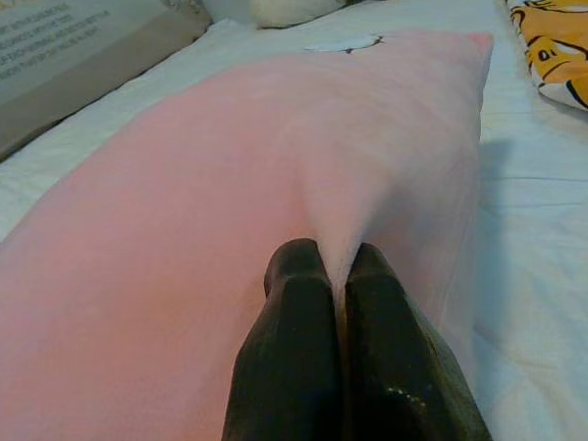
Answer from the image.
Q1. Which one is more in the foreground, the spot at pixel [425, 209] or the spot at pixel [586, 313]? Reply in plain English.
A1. The closer one is the spot at pixel [425, 209].

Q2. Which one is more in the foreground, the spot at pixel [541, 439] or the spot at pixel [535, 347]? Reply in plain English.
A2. The closer one is the spot at pixel [541, 439].

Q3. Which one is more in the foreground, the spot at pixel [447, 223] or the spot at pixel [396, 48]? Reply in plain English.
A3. The closer one is the spot at pixel [447, 223].

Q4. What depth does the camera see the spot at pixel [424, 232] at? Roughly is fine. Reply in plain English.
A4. Maybe 134 millimeters.

